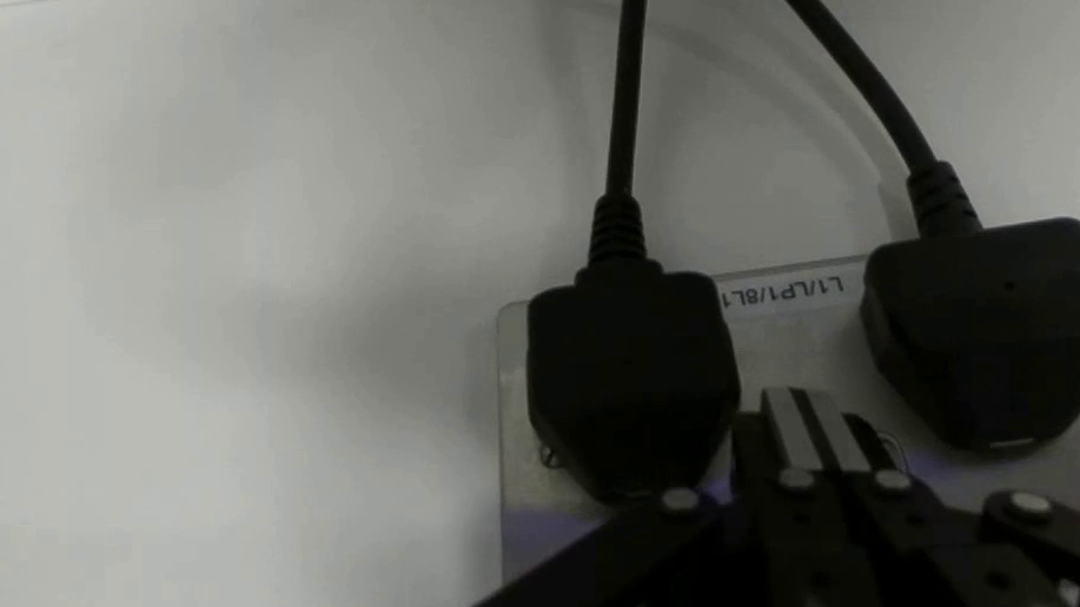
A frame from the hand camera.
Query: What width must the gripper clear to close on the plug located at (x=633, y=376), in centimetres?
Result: Probably around 5 cm.
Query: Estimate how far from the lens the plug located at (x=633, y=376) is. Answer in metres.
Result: 0.17 m, roughly.
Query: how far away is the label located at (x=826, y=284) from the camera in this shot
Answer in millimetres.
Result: Around 204 mm.
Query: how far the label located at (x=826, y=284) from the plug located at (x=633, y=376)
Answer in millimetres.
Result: It comes to 64 mm.
